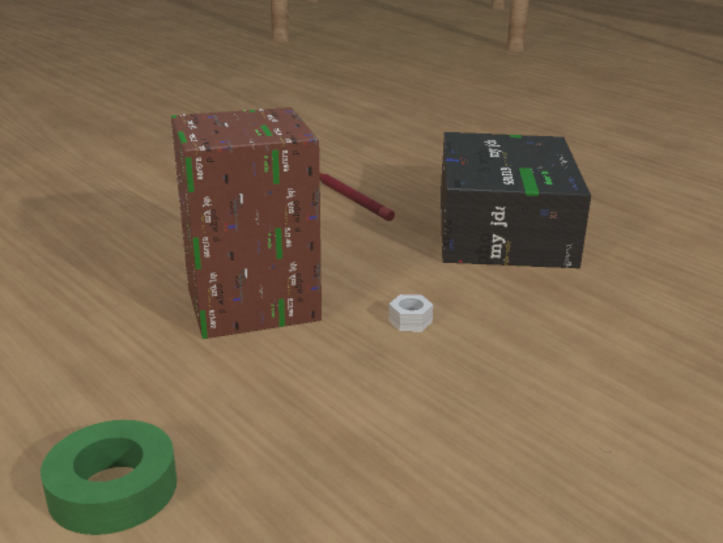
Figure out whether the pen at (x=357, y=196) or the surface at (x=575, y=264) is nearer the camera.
The surface at (x=575, y=264).
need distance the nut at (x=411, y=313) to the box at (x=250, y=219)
12.1 cm.
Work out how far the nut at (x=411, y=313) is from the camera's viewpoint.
53.3 cm.
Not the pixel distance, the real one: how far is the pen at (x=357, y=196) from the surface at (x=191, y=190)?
26.1 cm.
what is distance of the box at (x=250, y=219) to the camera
50.0 cm.
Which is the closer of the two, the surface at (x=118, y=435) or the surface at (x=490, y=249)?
The surface at (x=118, y=435).
